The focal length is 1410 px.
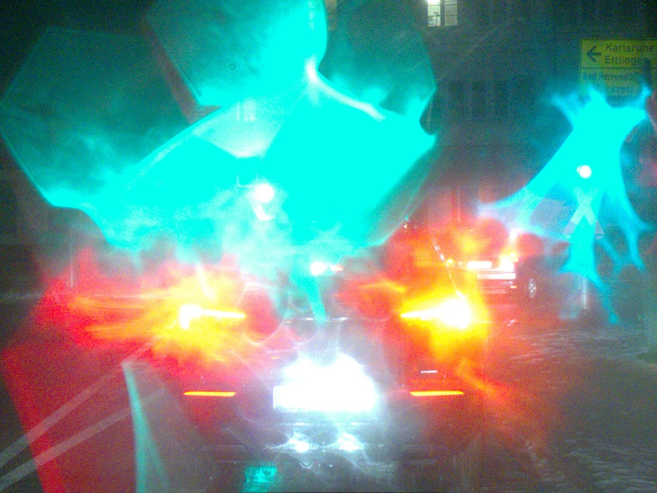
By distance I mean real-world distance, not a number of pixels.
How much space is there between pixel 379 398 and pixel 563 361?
28.2 ft

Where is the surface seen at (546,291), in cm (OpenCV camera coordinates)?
(455, 92, 2933)

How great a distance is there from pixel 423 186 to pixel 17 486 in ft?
131

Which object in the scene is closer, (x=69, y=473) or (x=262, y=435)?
(x=262, y=435)

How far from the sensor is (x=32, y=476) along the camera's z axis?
8.88 m

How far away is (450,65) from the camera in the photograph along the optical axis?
47.7 metres

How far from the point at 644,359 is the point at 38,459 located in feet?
26.8

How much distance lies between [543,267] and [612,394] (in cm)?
1342

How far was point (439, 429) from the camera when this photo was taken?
728 cm

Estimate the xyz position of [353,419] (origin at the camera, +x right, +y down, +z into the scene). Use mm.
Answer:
(129, 878, 7195)

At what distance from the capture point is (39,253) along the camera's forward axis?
157 feet

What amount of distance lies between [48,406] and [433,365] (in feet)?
20.4

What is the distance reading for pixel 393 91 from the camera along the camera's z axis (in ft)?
158

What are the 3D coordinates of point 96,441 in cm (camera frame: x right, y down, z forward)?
(-172, 143, 1042)

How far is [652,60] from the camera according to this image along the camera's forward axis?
984 inches

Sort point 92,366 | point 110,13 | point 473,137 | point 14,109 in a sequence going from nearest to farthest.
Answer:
point 92,366 < point 473,137 < point 14,109 < point 110,13

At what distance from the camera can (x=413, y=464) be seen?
23.6 feet

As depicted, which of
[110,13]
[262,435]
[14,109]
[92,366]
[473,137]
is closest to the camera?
[262,435]

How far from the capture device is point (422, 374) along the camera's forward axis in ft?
23.8

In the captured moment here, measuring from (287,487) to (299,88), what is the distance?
42.1 meters

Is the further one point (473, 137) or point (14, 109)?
point (14, 109)

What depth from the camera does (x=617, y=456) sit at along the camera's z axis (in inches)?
359

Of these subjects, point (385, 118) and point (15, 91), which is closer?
point (385, 118)
